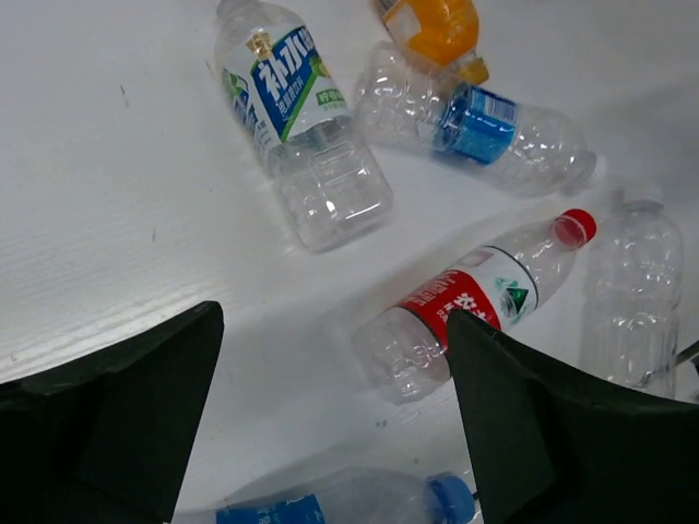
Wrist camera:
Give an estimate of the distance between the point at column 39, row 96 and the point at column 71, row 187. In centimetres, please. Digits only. 6.5
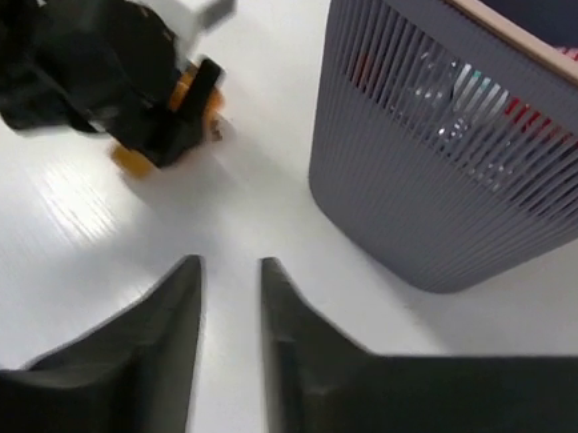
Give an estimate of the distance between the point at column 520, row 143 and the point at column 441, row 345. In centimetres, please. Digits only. 25.9
